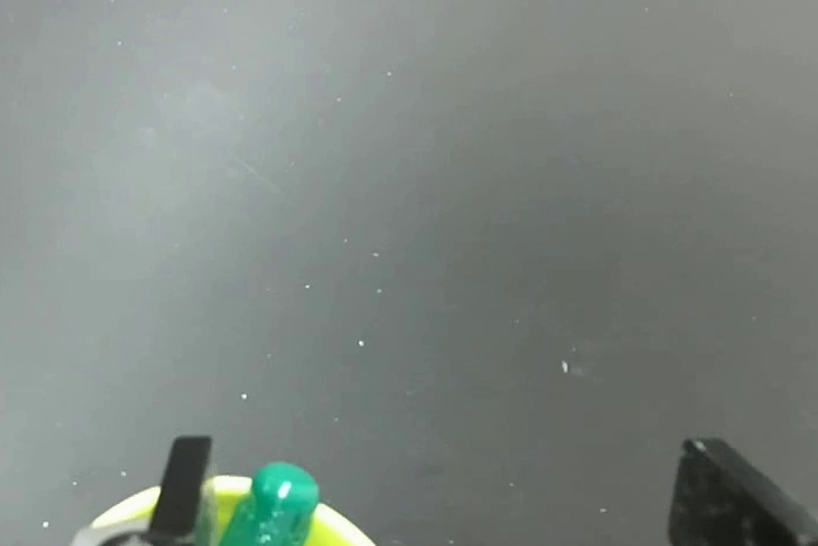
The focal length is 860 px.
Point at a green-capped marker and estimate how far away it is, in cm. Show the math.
Pixel: (267, 531)
Opposite edges: (234, 511), (302, 545)
Size in pixels = sqrt((302 - 234)^2 + (545 - 511)^2) = 76 px
Actual size ≈ 1.5 cm
Depth = focal length * actual size / size in pixels = 860 * 1.5 / 76 = 17.0 cm
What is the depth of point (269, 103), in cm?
37.9
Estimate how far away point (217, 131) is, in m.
0.36
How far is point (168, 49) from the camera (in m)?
0.37
